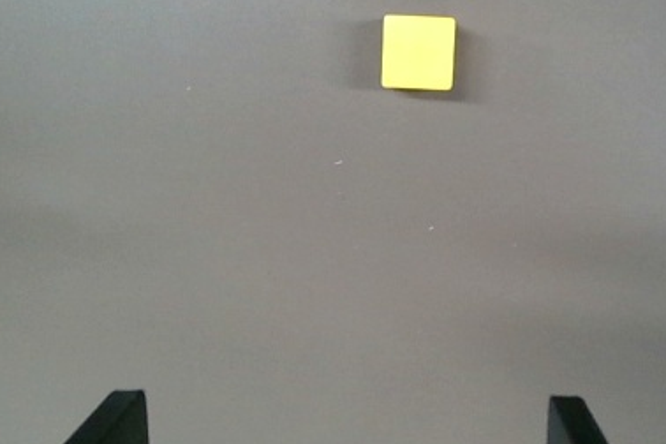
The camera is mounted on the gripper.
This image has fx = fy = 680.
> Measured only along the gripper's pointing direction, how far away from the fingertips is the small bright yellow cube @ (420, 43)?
322 millimetres
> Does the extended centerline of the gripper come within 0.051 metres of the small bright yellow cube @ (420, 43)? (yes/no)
No
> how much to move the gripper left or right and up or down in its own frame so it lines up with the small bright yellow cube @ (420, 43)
28 millimetres to the right, then 107 millimetres up
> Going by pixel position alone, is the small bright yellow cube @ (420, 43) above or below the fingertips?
Above
